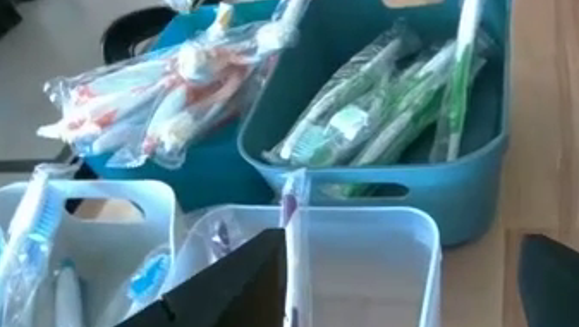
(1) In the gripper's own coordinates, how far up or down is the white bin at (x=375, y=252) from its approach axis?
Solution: 8.2 cm down
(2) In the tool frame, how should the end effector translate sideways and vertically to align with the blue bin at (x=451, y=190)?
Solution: 3.7 cm to the right, 4.7 cm down
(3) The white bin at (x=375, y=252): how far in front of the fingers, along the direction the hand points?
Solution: roughly 16.0 cm
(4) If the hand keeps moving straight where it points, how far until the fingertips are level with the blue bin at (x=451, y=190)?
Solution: roughly 15.6 cm
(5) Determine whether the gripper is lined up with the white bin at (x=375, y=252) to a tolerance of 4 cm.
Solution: no
